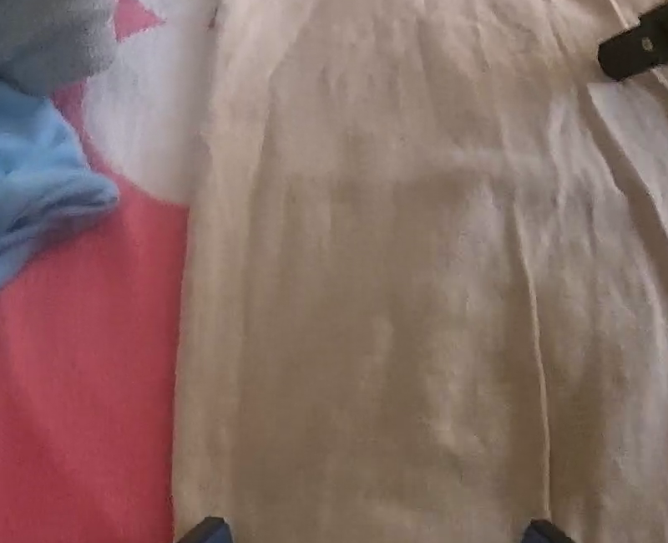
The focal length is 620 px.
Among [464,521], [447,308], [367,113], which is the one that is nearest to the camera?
[464,521]

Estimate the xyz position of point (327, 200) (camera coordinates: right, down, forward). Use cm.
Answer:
(-0.2, -2.4, 20.5)

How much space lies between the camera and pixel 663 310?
0.181m

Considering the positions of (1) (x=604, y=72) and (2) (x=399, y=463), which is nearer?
(2) (x=399, y=463)

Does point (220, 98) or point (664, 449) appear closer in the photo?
point (664, 449)

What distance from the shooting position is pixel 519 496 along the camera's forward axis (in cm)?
15.4

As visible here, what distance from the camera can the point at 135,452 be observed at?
16.4cm

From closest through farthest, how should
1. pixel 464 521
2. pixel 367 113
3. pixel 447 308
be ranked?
pixel 464 521
pixel 447 308
pixel 367 113

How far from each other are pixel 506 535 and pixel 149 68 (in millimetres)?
223

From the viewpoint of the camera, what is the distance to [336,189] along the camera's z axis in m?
0.207

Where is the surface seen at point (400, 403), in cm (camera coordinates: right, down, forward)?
(1.8, 3.6, 16.9)

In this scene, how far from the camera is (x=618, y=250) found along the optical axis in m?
0.193

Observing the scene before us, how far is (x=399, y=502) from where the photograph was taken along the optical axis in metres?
0.155

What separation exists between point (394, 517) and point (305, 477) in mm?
26

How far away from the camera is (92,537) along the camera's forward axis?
0.496 feet

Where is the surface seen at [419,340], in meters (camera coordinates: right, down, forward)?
(0.025, 0.020, 0.178)

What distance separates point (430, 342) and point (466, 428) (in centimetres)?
2.7

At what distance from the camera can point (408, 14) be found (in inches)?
9.93

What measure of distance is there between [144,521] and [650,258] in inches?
7.00

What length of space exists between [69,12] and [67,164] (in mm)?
61

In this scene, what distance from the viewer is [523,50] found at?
239 mm

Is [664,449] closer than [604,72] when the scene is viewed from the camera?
Yes
